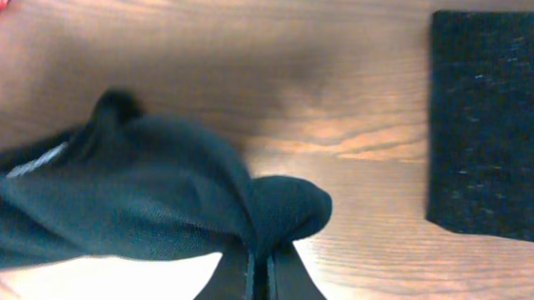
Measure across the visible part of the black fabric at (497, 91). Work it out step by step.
True span: about 24.9 cm
Endpoints: (497, 13), (497, 235)
Apparent span = 235 - 13 = 222 px
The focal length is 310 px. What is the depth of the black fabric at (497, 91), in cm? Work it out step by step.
Distance = focal length * true span / apparent span = 310 * 24.9 / 222 = 34.8 cm
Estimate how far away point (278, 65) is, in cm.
44.2
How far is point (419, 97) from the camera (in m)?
0.406
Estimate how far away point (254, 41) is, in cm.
45.1
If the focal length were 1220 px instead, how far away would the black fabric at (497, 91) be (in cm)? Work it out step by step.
Distance = focal length * true span / apparent span = 1220 * 24.9 / 222 = 136.8 cm
